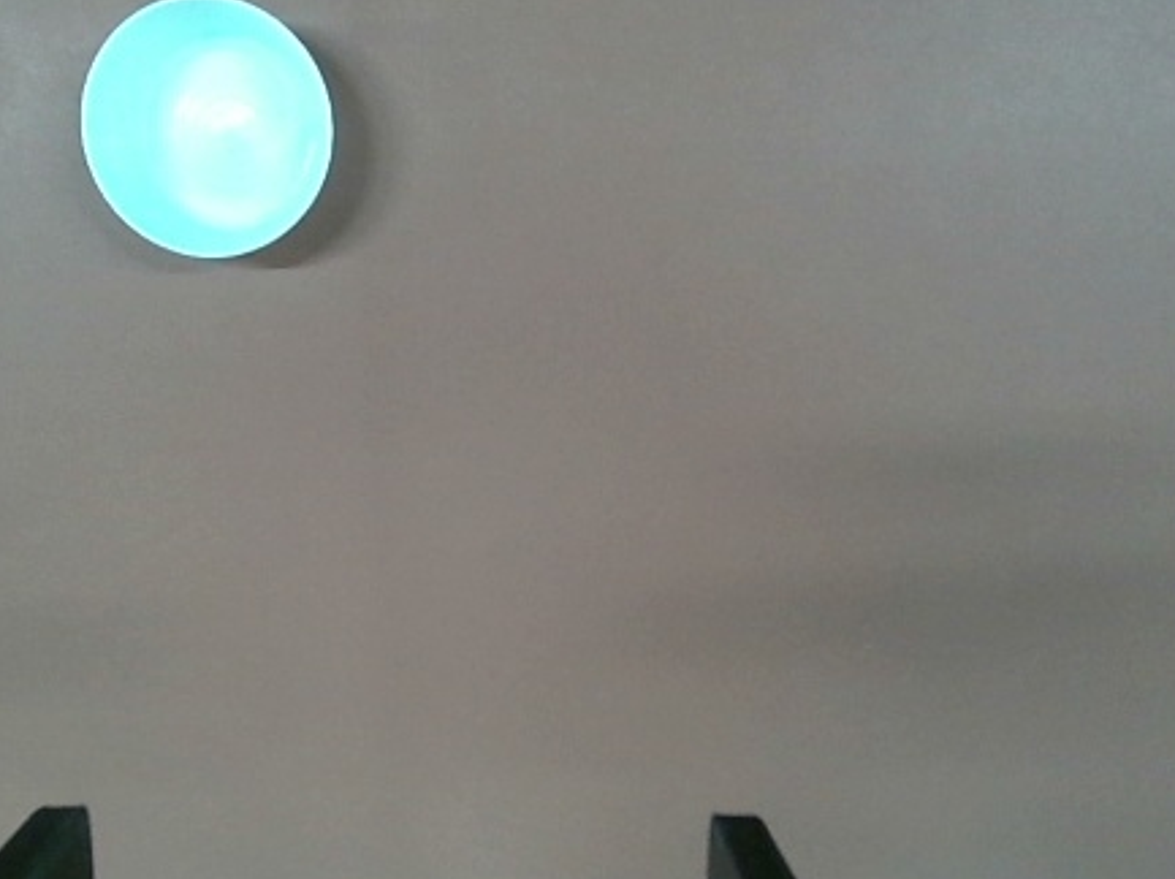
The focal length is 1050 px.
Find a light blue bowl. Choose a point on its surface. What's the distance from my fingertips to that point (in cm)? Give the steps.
Where the fingertips would meet: pixel (409, 839), depth ~ 16.4 cm
Light blue bowl: pixel (204, 101), depth ~ 52.9 cm
Ahead = object depth - fingertip depth = 52.9 - 16.4 = 36.5 cm
Right of the fingertips ~ -12.8 cm
Down from the fingertips ~ -24.0 cm
Total distance = sqrt(ahead**2 + right**2 + down**2) = sqrt(36.5**2 + (-12.8)**2 + (-24.0)**2) = 45.5 cm
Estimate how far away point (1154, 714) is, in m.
0.590
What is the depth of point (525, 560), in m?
0.581
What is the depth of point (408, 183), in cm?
53.9
